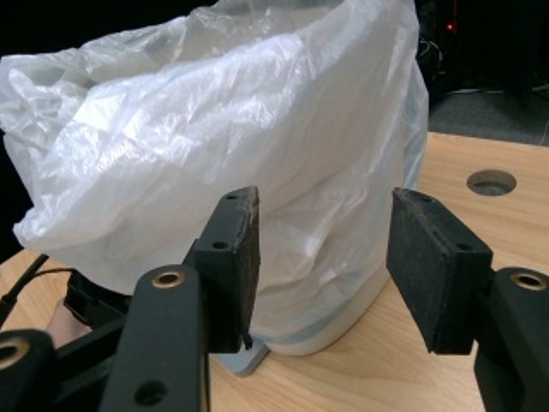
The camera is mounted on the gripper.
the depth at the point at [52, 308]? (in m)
~0.459 m.
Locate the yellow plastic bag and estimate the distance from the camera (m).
I don't see the yellow plastic bag anywhere in the frame.
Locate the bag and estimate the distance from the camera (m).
[215, 146], 0.145 m
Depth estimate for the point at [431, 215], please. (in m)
~0.086 m.
